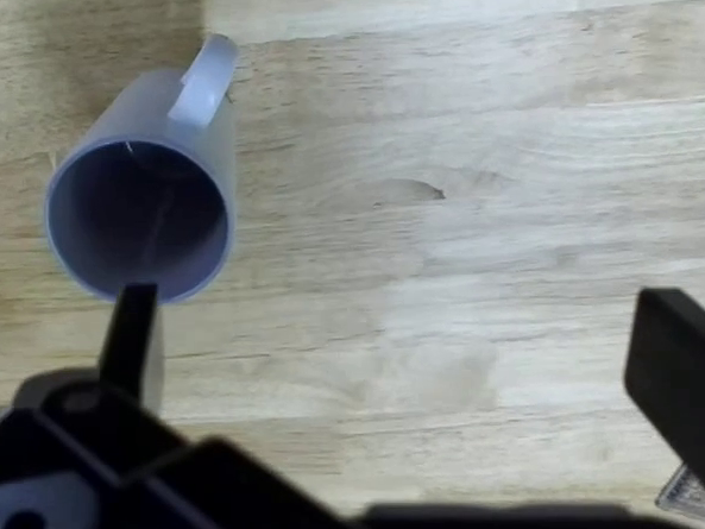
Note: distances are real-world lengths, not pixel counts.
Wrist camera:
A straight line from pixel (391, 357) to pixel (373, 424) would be 6 centimeters long.
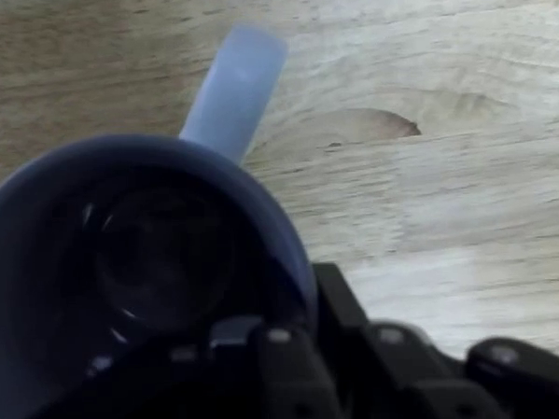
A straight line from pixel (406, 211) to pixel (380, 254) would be 2 centimeters long.
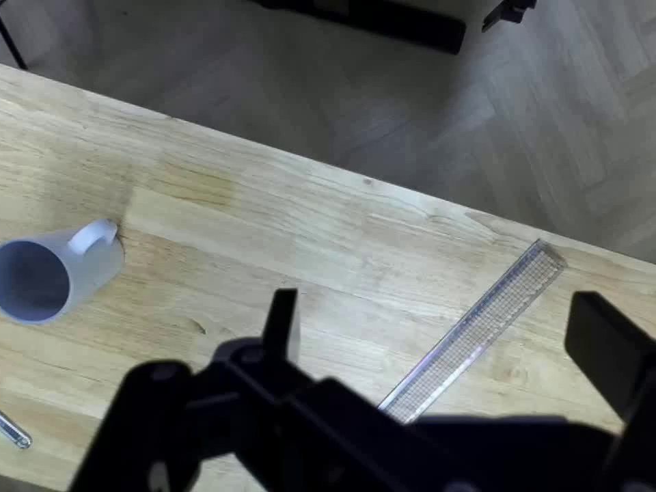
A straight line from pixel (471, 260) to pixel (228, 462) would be 40 centimeters long.
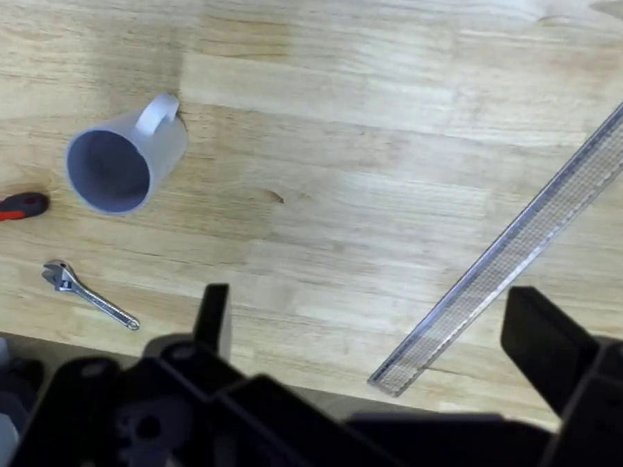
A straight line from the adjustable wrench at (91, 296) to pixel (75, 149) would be 28 centimeters long.
